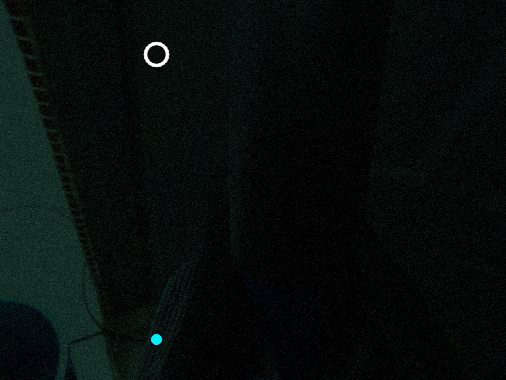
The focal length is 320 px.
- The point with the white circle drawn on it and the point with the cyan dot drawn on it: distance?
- 33.1 cm
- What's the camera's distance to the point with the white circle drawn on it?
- 33.2 cm
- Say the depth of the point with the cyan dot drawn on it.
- 5.8 cm
